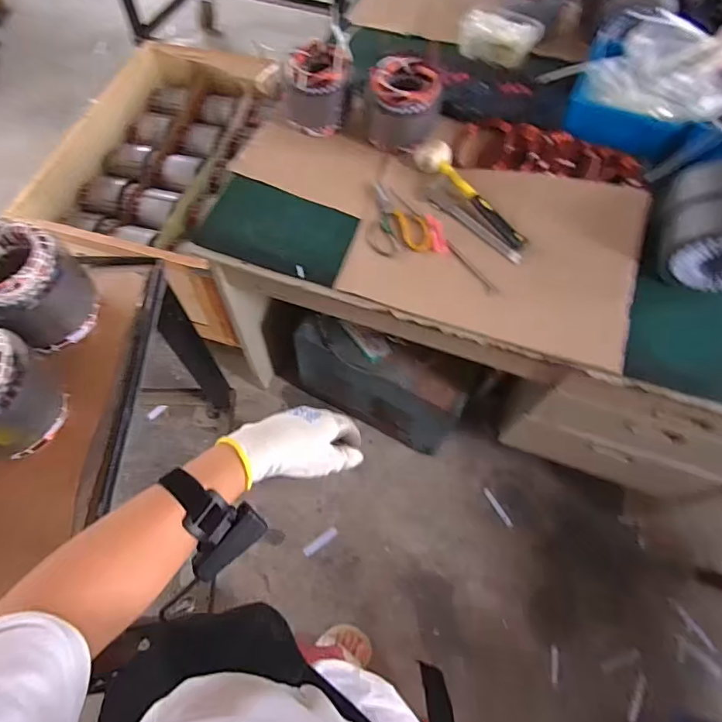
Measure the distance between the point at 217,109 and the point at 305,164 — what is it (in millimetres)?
983

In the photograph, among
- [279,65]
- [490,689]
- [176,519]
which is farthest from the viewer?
[490,689]

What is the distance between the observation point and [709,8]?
1.216 m

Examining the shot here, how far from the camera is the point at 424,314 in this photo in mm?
851

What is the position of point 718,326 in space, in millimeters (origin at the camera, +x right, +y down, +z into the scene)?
(587, -61, 849)

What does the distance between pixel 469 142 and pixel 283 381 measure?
0.936 m

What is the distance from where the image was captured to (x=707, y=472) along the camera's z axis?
1098 mm

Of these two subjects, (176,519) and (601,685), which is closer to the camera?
(176,519)

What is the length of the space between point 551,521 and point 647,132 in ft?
3.510

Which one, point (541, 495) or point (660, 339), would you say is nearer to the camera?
point (660, 339)

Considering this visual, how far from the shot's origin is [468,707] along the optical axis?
1279mm

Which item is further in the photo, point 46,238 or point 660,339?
point 660,339

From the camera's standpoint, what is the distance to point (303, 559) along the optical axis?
4.590 feet

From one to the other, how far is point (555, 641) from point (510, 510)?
13.26 inches

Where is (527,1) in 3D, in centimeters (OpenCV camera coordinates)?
(38.3, -83.8, 109.2)

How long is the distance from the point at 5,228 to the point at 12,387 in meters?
0.247

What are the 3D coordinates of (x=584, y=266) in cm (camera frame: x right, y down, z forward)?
(40.3, -17.5, 90.1)

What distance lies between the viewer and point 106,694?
0.455 metres

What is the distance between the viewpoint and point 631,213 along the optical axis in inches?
34.10

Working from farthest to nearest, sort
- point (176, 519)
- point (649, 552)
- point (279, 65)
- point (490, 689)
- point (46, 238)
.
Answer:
point (649, 552)
point (490, 689)
point (279, 65)
point (46, 238)
point (176, 519)

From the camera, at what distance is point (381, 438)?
1.551 m

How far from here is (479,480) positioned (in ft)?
4.961

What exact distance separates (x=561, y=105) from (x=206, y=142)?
108.8cm
